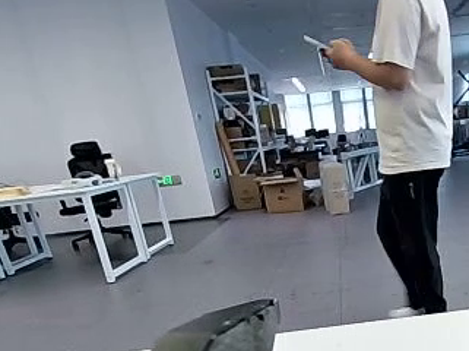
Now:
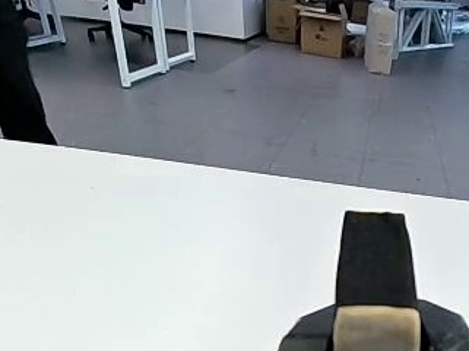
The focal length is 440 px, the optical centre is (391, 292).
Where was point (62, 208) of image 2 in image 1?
out of view
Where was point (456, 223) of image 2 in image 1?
[402, 341]
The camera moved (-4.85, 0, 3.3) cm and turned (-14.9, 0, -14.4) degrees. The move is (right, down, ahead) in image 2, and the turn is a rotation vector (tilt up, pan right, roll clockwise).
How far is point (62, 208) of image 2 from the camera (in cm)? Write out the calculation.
Same point in image 1: out of view, so can't triangulate
Depth by eye ≈ 35.2 cm
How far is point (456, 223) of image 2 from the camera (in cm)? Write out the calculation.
Same point in image 1: (402, 341)
Lens distortion: small
Corrected for the turn = (402, 341) rotated by (14.9, 0, 14.4) degrees = (404, 228)
Shift in x = 404 − 456 = -52 px
Pixels from centre = 404 − 391 = 13 px
Depth = (focal length × move right − pixels from centre × move ahead) ÷ shift = (440 × (-4.85) − 13 × 3.3) ÷ (-52) = (-2134 − 42.9) ÷ (-52) = -2176.9 ÷ (-52) = 41.9 cm
